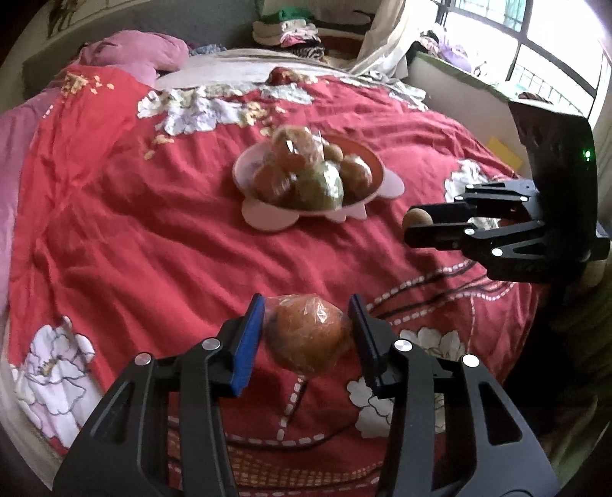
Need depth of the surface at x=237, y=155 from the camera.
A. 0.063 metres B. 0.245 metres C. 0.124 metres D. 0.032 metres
B
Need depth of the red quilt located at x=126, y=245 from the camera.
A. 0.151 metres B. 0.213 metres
A
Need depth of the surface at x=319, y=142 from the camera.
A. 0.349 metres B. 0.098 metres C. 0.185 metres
C
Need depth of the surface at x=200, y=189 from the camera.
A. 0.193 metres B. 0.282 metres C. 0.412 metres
A
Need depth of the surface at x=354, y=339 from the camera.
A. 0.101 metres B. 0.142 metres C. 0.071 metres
A
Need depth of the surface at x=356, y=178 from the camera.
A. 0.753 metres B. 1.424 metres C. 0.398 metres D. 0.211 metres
D
